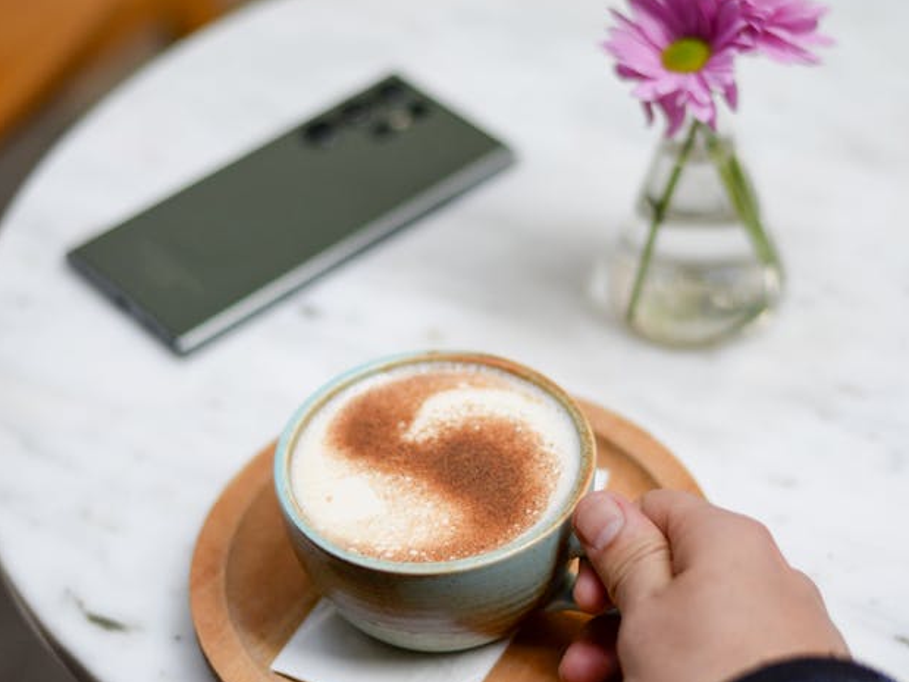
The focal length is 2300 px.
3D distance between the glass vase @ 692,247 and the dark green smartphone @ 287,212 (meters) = 0.172
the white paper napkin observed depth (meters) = 0.723
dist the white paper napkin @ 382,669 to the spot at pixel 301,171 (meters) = 0.273
